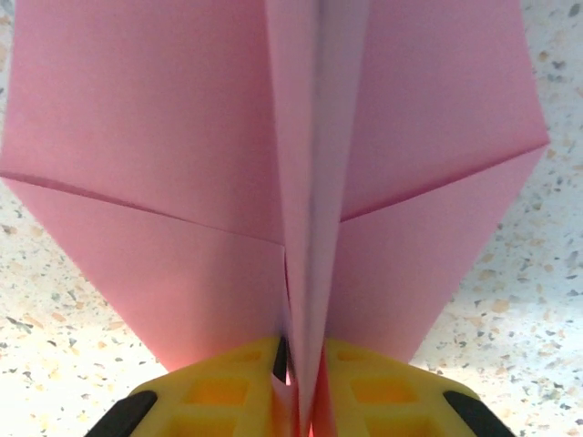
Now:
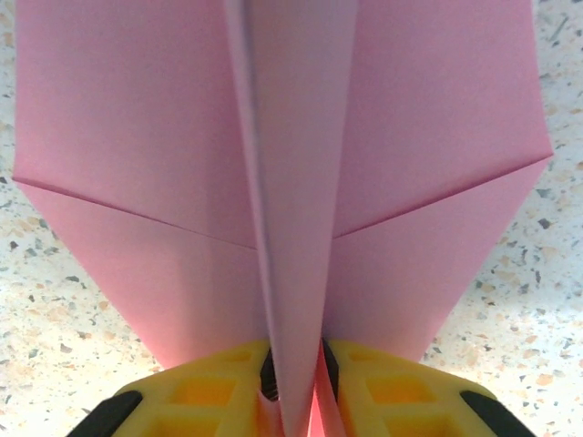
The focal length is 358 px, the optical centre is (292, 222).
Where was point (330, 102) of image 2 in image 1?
out of view
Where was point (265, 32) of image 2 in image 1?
out of view
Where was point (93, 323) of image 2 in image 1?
[19, 216]
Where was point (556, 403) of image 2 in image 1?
[511, 334]
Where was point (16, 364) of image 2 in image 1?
out of view
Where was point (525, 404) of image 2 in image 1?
[479, 334]
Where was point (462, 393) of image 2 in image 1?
on the gripper
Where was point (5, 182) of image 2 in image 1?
out of view
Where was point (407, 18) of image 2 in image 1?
out of view
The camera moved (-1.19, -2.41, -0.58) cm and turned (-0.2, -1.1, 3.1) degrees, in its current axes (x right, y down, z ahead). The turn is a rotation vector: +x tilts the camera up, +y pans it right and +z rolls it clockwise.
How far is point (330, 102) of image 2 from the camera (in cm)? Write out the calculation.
In image 1: out of view, so can't triangulate
Depth: about 7.0 cm
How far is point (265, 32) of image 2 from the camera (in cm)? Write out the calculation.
In image 1: out of view, so can't triangulate
Depth: about 6.5 cm
